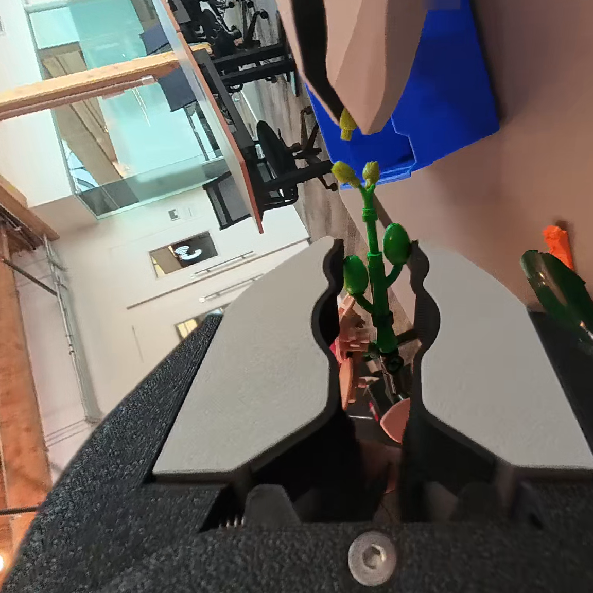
distance from camera to the spot at <448, 392>? Roughly is fine.
Answer: roughly 3 inches
Tell me if the spot at <485, 224> is farther away than the spot at <197, 92>.
Answer: no
When you look at this picture and think about how far things are from the camera, which would you say is nearer, the spot at <339, 226> or the spot at <452, 481>?
Answer: the spot at <452, 481>
Quick one: depth of the spot at <149, 503>? Roughly is fine.
Answer: roughly 3 inches
